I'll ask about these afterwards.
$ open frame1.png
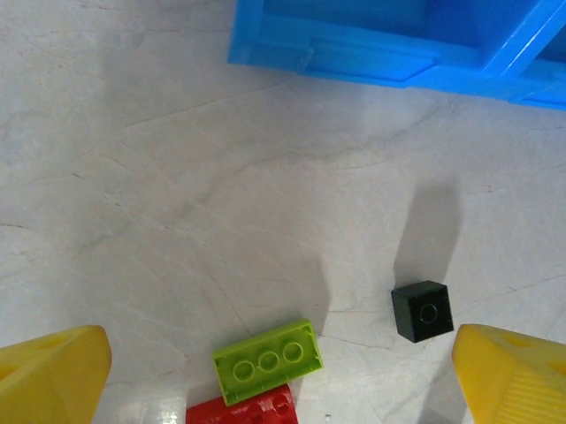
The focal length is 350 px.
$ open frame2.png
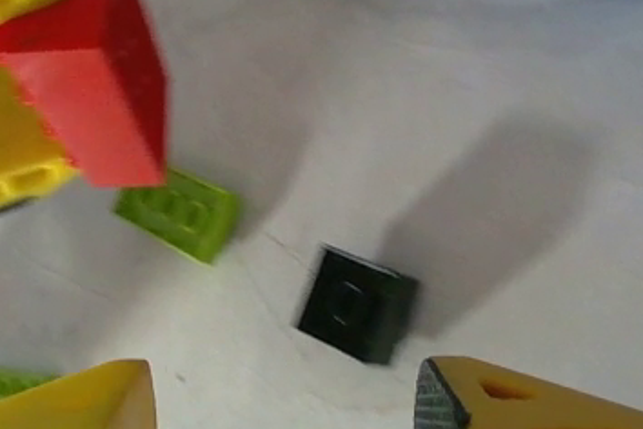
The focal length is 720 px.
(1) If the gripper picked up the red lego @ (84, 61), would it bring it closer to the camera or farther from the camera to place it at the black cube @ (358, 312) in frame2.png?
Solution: farther
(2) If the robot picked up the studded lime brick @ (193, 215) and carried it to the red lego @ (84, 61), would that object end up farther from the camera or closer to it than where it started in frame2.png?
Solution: closer
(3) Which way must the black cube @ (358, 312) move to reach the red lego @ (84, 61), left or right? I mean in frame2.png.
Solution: left
